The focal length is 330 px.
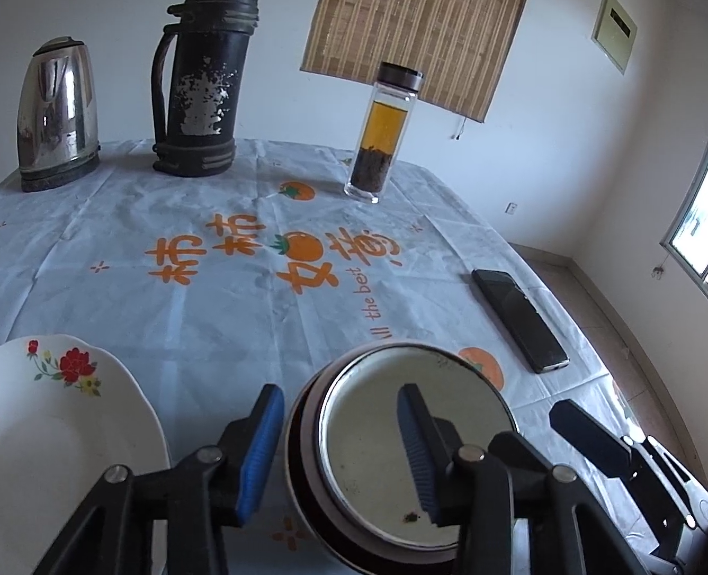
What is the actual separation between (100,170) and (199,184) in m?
0.204

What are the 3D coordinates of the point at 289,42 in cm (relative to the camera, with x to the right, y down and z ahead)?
(-30.5, -126.7, 128.8)

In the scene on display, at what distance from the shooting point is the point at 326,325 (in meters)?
0.266

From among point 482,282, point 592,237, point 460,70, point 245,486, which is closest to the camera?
point 245,486

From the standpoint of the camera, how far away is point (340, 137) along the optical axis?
1712 mm

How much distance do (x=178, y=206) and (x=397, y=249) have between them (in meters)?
0.276

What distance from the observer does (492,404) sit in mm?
152

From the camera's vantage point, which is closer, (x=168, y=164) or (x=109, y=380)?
(x=109, y=380)

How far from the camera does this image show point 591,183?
227.9 centimetres

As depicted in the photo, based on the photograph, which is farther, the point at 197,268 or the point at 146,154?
the point at 146,154

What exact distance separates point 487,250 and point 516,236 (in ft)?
7.809

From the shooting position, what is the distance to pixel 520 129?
186.5 centimetres

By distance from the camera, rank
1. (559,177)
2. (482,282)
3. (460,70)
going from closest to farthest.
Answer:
(482,282) < (460,70) < (559,177)

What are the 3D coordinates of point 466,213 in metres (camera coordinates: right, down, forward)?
(0.217, -0.145, 0.589)

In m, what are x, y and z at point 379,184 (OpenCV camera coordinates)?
(0.040, -0.160, 0.483)

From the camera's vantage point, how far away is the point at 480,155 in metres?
1.954

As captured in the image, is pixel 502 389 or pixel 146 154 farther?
pixel 146 154

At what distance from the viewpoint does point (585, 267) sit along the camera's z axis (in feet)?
8.922

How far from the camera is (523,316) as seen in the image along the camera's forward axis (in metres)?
0.355

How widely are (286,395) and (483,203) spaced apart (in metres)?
2.358

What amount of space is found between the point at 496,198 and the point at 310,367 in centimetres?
238.9

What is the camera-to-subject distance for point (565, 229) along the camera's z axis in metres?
2.593

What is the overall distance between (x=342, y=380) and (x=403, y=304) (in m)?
0.182
